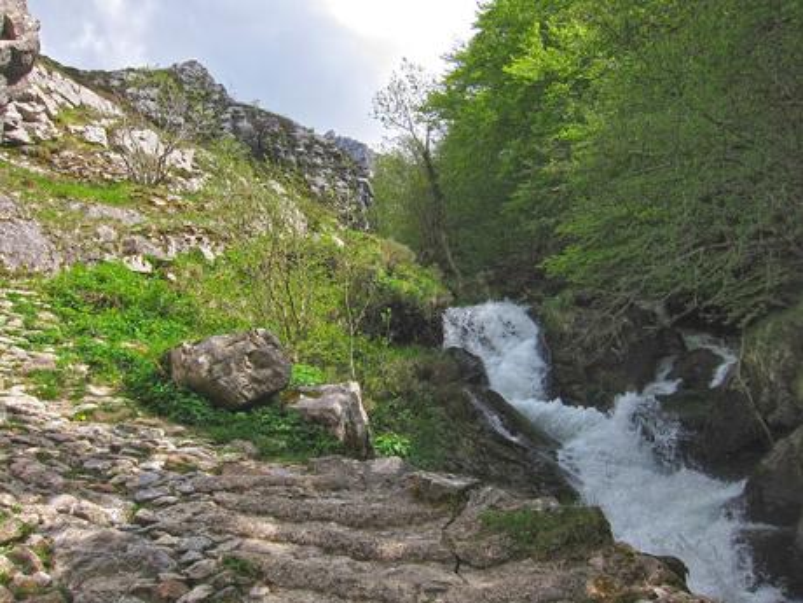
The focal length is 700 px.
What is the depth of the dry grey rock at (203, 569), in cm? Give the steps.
Opposite edges: (186, 575), (217, 561)
Real size ~ 24.8 cm
Apparent size = sqrt((217 - 186)**2 + (575 - 561)**2) = 34 px
Depth = focal length * real size / apparent size = 700 * 24.8 / 34 = 510.6 cm
